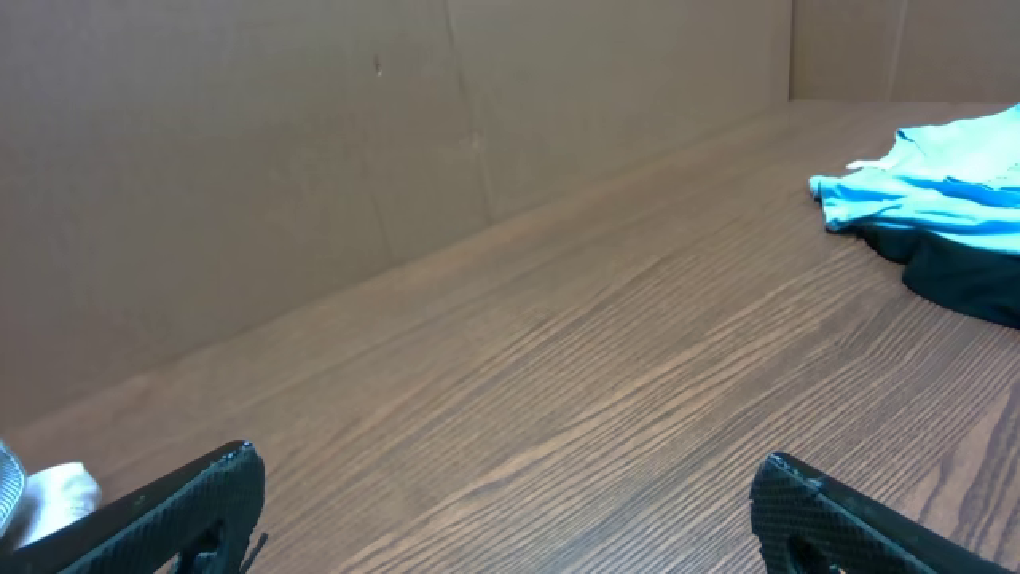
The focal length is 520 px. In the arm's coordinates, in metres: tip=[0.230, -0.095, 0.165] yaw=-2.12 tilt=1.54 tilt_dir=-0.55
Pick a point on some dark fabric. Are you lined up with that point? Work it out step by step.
Dark fabric: pixel (965, 279)
Where the gripper would land if lowered vertically: below the picture
Error right in the picture ~ 0.315 m
Error up in the picture ~ 0.273 m
Picture right, in the arm's axes = (cos(yaw), sin(yaw)) = (cos(-2.12), sin(-2.12)) = (-0.522, -0.853)
Picture up, in the arm's axes = (-sin(yaw), cos(yaw)) = (0.853, -0.522)
Move = error right * picture right + error up * picture up = 0.315 * (-0.522, -0.853) + 0.273 * (0.853, -0.522) = (0.068, -0.411) m
Target = tip + move = (0.230, -0.095) + (0.068, -0.411) = (0.298, -0.506) m
Distance to move = sqrt(0.068**2 + (-0.411)**2) = 0.417 m
Lined up (within 0.02 m)? 0.417 >= 0.02, so no
